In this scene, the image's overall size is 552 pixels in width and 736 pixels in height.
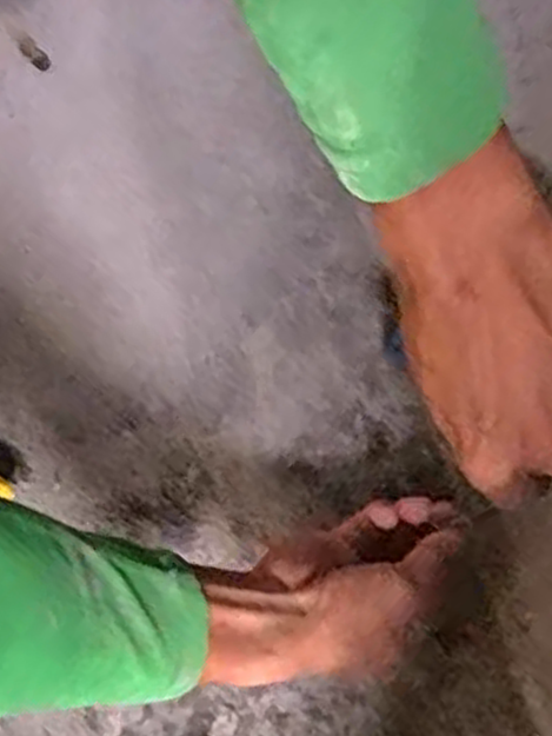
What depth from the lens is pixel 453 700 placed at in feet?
1.770

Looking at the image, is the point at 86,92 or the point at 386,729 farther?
the point at 86,92

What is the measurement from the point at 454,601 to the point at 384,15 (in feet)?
1.227

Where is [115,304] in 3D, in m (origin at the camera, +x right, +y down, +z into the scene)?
(-0.110, -0.044, 0.622)

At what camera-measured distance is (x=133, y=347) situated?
610mm

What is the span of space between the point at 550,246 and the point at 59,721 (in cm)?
38.3

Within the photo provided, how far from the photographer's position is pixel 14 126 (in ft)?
2.166

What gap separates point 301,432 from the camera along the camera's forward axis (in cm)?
59.6

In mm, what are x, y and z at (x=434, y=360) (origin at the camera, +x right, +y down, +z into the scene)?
(58, -3, 350)

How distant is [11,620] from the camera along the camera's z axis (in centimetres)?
34.8

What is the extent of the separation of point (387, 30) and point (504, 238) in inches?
3.52

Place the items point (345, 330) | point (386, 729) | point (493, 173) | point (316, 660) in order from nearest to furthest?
point (493, 173) → point (316, 660) → point (386, 729) → point (345, 330)

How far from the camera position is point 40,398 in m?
0.591

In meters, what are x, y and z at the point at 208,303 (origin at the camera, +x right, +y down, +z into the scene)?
(-0.047, -0.045, 0.628)

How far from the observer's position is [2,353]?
597mm

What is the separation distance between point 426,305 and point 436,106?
7.8cm

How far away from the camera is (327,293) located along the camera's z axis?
635mm

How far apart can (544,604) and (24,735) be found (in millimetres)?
306

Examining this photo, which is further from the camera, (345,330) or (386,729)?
(345,330)

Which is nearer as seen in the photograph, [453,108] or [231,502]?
[453,108]

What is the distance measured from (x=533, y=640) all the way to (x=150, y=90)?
458mm

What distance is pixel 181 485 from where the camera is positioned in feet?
1.899

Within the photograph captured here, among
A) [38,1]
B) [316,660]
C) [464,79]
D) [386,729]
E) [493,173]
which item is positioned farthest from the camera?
[38,1]
